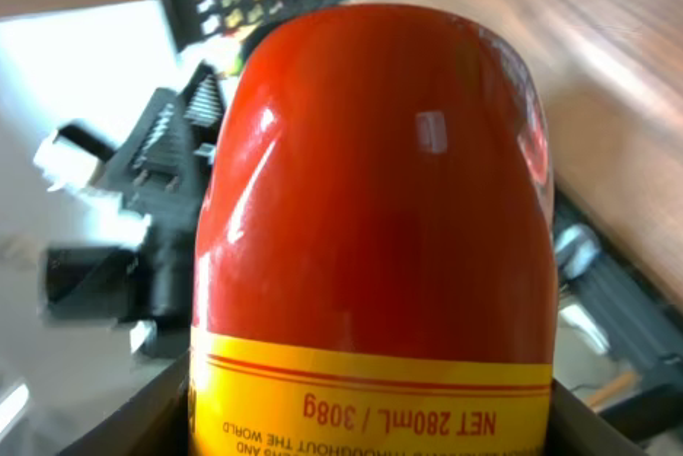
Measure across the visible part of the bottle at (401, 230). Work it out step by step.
True size ≈ 5.5 cm
Opposite edges: (198, 230), (548, 230)
Size in pixels = 548 − 198 = 350 px
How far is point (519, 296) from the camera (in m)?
0.066
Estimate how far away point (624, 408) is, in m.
0.289
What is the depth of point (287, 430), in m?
0.060
